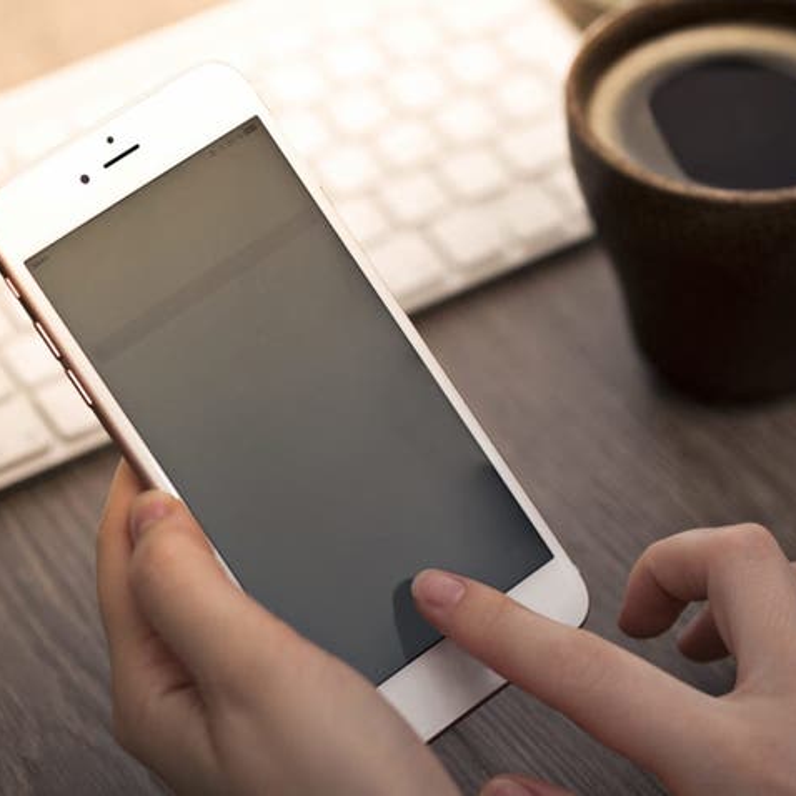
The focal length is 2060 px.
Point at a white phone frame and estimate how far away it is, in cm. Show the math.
Location: (157, 154)
Edges: (77, 139), (502, 683)
Apparent span = sqrt((502 - 77)**2 + (683 - 139)**2) = 690 px
Real span ~ 14.2 cm
Distance from the camera = focal length * real span / apparent span = 2060 * 14.2 / 690 = 42.4 cm
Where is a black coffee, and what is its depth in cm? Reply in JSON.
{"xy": [743, 109], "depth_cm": 45.8}
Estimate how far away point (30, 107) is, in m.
0.523
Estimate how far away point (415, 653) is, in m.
0.415
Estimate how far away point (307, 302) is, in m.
0.434
